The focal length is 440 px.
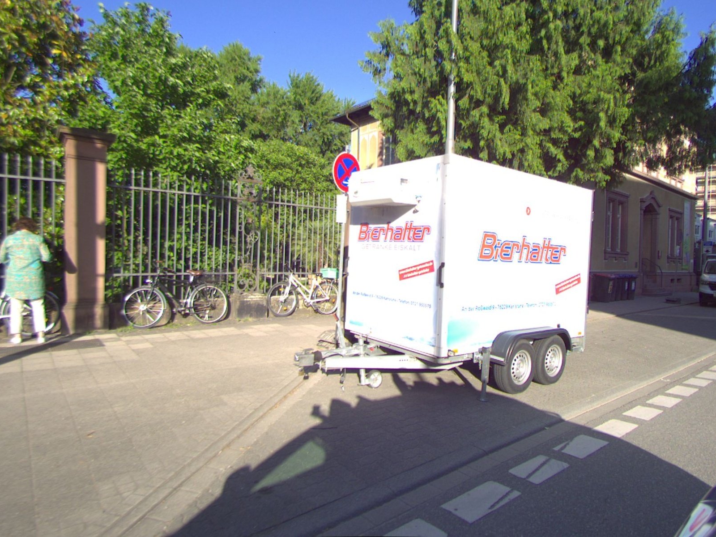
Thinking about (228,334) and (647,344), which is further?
(647,344)

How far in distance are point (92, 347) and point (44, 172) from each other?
4.26m

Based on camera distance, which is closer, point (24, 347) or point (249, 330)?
point (24, 347)

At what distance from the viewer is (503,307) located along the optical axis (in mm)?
5156

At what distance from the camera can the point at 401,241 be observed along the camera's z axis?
5.15 metres

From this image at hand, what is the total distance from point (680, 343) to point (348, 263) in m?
7.14

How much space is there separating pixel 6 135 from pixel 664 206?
2749cm

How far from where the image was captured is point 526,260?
5.37 metres

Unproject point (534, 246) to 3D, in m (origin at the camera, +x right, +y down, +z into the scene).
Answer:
(2.22, -0.26, 5.47)

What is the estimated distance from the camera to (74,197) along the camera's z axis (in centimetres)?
710

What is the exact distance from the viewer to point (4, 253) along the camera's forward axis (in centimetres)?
635

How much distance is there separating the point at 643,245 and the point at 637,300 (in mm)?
5973

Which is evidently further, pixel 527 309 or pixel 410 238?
pixel 527 309

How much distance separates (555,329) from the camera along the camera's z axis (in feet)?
18.0

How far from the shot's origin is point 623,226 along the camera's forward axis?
20332 millimetres

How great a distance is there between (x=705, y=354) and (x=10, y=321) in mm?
11109

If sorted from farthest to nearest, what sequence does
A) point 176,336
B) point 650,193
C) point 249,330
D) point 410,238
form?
point 650,193
point 249,330
point 176,336
point 410,238

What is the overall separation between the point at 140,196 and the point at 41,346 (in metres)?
3.85

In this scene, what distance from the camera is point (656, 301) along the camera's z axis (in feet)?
55.2

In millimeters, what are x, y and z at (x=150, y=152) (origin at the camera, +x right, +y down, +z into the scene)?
(-4059, -2186, 8839)

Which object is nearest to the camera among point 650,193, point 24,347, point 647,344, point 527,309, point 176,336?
point 527,309

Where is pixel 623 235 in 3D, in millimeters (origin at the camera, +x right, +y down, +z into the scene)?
(12416, -1510, 20354)

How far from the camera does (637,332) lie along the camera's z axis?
9642mm
